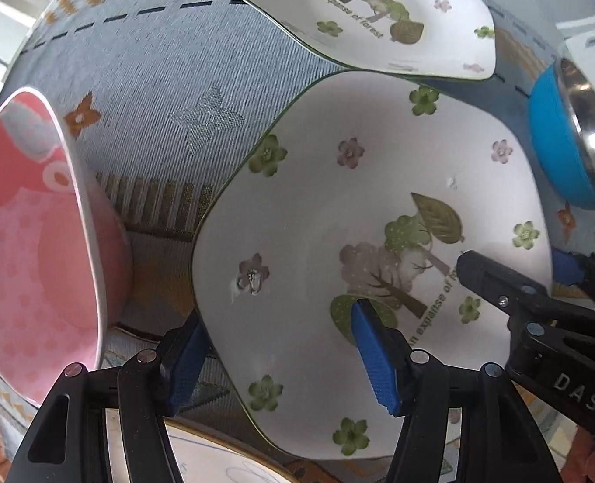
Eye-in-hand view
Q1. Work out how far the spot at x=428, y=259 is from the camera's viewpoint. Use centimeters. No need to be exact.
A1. 12 centimeters

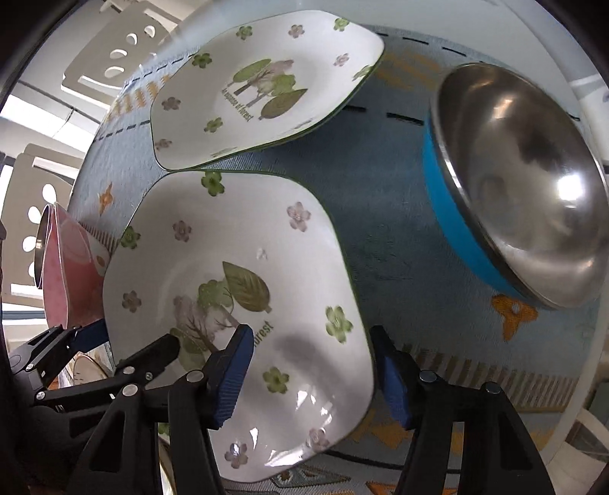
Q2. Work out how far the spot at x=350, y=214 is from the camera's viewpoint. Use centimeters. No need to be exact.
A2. 12 centimeters

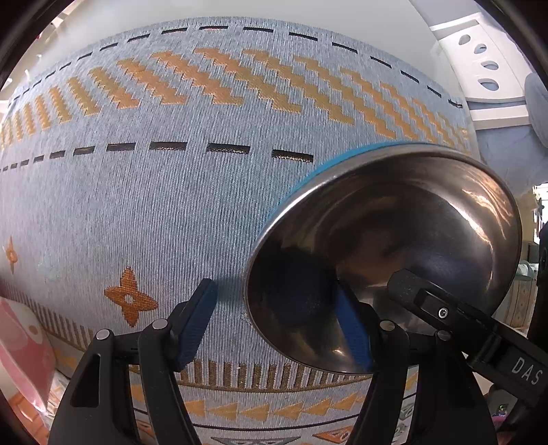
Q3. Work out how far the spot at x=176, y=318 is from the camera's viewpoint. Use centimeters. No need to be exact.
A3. 7 centimeters

